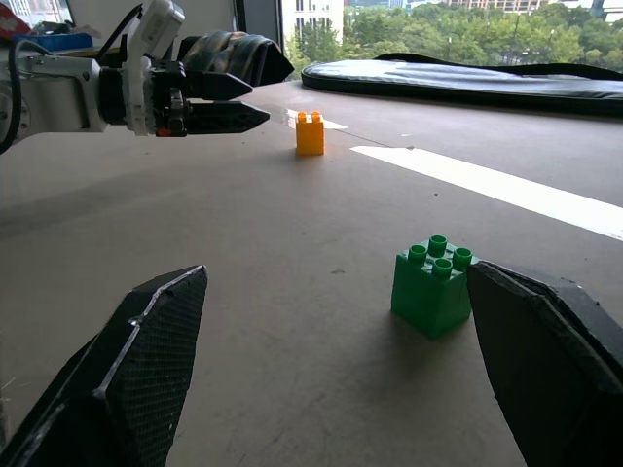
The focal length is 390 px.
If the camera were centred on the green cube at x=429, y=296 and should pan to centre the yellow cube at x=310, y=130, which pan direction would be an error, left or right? right
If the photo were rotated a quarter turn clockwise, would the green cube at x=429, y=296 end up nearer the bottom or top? bottom
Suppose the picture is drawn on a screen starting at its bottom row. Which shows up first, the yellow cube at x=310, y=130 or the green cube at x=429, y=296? the green cube
